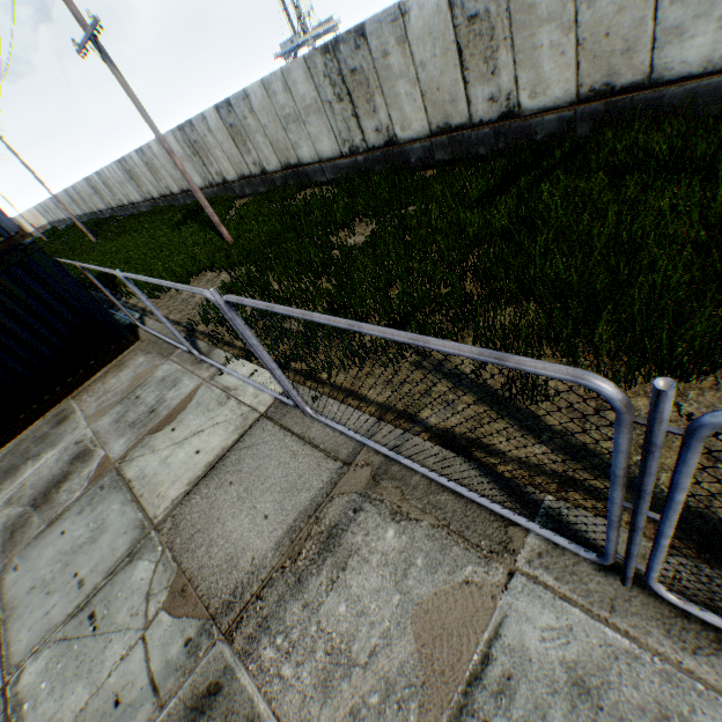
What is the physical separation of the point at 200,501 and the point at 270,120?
14.0m

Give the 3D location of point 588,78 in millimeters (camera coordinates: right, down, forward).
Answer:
(4562, -5676, 7430)

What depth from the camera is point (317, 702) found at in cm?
290

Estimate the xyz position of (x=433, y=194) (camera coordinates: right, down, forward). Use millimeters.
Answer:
(1788, -4105, 9157)

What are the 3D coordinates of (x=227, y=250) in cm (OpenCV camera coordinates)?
(-448, -370, 1241)

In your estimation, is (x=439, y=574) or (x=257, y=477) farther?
(x=257, y=477)

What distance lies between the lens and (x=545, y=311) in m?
4.93

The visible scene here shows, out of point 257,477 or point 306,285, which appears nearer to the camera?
point 257,477

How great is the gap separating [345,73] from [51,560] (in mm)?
12849

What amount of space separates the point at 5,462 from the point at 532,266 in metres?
10.9

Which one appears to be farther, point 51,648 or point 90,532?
point 90,532

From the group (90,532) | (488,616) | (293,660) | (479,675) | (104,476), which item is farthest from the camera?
(104,476)

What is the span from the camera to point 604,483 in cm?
338

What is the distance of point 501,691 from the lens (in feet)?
8.38

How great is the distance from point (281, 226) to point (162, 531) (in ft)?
30.1

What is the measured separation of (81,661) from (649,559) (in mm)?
5387

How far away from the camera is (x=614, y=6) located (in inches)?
257

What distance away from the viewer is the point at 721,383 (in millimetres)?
3600

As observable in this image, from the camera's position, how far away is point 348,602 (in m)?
3.33

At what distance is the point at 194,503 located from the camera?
16.1ft

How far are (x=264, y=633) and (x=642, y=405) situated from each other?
14.1 feet

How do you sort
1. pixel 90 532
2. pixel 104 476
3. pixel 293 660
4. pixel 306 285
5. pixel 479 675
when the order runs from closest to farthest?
pixel 479 675 → pixel 293 660 → pixel 90 532 → pixel 104 476 → pixel 306 285

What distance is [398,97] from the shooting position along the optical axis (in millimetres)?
10110
